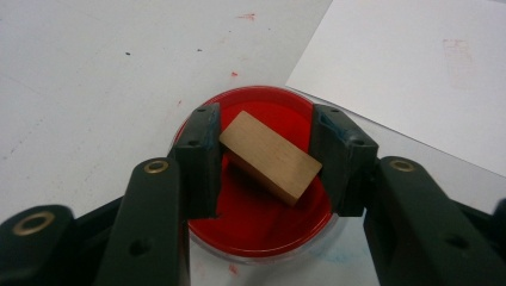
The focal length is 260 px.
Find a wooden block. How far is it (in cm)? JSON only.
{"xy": [264, 154], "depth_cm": 8.8}
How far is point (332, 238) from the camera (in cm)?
11.1
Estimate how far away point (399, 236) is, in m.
0.058
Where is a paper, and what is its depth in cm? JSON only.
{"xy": [402, 61], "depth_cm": 14.1}
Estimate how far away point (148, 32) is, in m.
0.160
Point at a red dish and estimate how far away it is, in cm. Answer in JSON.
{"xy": [260, 229], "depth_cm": 10.1}
